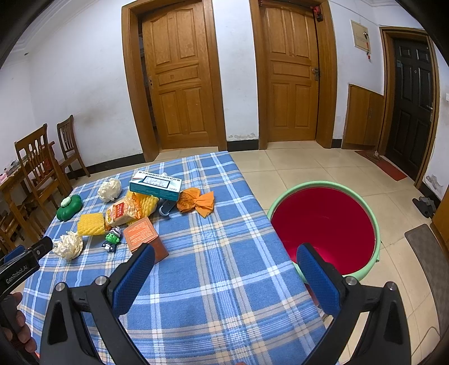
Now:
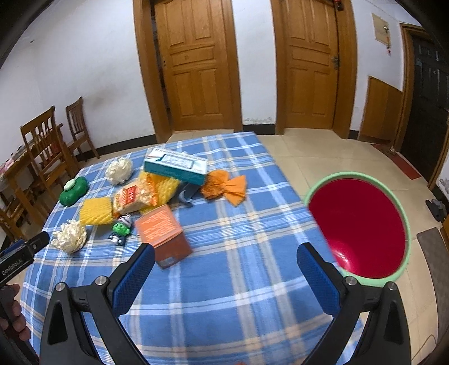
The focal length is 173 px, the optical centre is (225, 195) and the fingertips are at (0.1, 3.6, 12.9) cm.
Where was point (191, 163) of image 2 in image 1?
[167, 183]
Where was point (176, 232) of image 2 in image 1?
[154, 237]
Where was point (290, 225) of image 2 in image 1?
[249, 230]
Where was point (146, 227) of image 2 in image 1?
[131, 234]
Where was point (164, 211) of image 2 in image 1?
[145, 222]
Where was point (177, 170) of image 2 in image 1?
[156, 189]
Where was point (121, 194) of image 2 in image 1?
[111, 210]
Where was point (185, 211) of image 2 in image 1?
[165, 223]
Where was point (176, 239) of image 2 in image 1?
[155, 243]
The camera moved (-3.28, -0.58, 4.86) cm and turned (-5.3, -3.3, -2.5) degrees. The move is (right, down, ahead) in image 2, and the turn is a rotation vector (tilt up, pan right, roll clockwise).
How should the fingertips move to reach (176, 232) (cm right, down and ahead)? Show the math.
Same point in image 1: (154, 237)
Lens distortion: too large to triangulate
Estimated depth ≈ 16.1 cm
Right of the camera ≈ -4.7 cm
Down from the camera ≈ 3.7 cm
From the fingertips = (right, down, depth) - fingertips = (-4.7, 3.7, 16.1) - (0.1, 3.6, 12.9) = (-4.8, 0.1, 3.2) cm
Between the fingers? no
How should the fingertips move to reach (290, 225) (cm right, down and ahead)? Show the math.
Same point in image 1: (249, 230)
Lens distortion: too large to triangulate
Estimated depth ≈ 20.6 cm
Right of the camera ≈ 8.3 cm
Down from the camera ≈ 3.8 cm
From the fingertips = (right, down, depth) - fingertips = (8.3, 3.8, 20.6) - (0.1, 3.6, 12.9) = (8.2, 0.2, 7.7) cm
Between the fingers? no
